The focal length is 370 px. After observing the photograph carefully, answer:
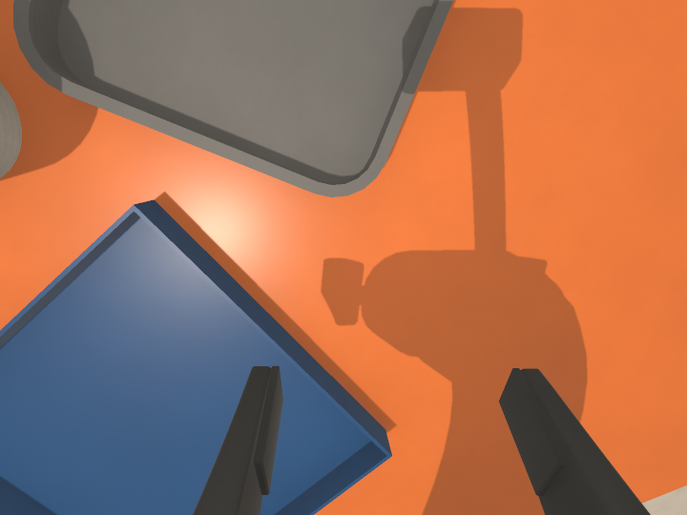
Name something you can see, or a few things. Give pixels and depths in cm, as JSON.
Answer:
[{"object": "tray", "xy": [160, 386], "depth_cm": 20.1}]

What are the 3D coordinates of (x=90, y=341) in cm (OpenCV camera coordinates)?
(-13.2, 4.4, 19.2)

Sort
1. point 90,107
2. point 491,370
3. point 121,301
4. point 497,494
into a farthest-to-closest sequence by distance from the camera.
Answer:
point 497,494 > point 491,370 > point 121,301 > point 90,107

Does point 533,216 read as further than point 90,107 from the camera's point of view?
Yes

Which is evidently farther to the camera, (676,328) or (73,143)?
(676,328)

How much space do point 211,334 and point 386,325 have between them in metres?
0.095

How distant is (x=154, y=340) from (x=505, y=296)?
19.1 centimetres

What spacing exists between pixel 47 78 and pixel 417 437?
0.838 feet

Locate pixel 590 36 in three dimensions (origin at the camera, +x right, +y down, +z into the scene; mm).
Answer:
(117, -104, 174)

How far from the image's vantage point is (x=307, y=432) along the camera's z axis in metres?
0.215

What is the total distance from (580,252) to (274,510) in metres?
0.236

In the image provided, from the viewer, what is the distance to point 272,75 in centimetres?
16.6

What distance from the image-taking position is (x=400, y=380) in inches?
8.44

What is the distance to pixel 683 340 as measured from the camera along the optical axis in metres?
0.221

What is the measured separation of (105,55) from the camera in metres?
0.160

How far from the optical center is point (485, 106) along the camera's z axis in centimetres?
17.9

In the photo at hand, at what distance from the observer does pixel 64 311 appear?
0.614ft

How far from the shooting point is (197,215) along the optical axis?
0.599ft
